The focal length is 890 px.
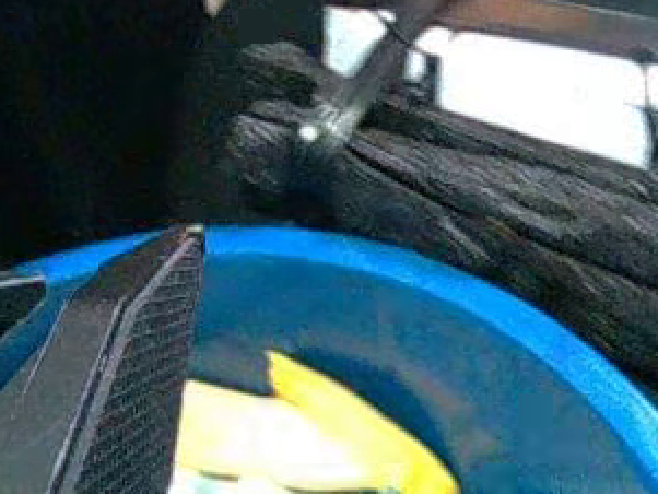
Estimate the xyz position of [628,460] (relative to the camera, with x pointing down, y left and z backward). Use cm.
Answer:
(5.2, -7.3, -21.9)

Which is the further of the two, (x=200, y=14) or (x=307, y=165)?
(x=200, y=14)

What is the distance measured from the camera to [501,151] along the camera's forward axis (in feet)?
0.89

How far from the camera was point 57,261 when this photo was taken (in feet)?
1.03

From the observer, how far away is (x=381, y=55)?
29.7 centimetres

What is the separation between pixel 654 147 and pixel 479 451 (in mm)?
111

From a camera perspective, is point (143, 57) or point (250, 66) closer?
point (250, 66)

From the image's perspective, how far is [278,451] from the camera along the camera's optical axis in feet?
1.04

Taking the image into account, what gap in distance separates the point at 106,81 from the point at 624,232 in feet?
0.89

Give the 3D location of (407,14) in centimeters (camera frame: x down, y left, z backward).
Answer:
(-8.1, -2.7, -30.1)

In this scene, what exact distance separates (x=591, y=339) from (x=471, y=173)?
0.06 meters

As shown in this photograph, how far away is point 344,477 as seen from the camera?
0.31m

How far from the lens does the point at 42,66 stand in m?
0.40

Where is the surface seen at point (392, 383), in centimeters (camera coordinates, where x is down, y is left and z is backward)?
(4.5, -2.1, -30.0)

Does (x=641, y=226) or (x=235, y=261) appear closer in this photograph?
(x=641, y=226)

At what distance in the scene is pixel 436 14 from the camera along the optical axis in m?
0.30

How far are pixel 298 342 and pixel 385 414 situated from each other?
39 mm

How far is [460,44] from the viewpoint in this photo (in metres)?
0.29

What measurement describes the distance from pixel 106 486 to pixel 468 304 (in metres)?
0.19

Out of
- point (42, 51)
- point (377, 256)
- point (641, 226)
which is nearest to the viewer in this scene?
point (641, 226)

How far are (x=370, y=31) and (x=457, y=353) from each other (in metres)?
0.12

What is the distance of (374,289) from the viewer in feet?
0.91

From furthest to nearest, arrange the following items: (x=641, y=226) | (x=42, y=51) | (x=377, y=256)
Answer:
(x=42, y=51)
(x=377, y=256)
(x=641, y=226)
